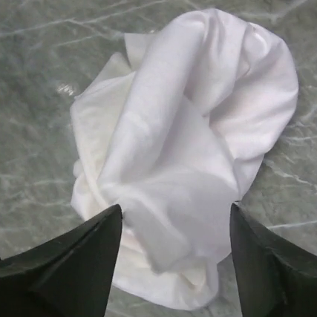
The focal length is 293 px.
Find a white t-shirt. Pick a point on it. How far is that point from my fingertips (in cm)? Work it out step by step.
Where the fingertips would meet: at (174, 212), depth ≈ 14.9 cm
White t-shirt: at (186, 142), depth ≈ 24.8 cm
Forward = object depth - fingertip depth = 24.8 - 14.9 = 9.9 cm
Right of the fingertips ≈ 0.7 cm
Down from the fingertips ≈ -4.8 cm
Distance = √(forward² + right² + down²) = √(9.9² + 0.7² + (-4.8)²) = 11.0 cm
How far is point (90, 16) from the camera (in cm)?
36.6
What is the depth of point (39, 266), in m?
0.072
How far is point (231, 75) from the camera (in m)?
0.268
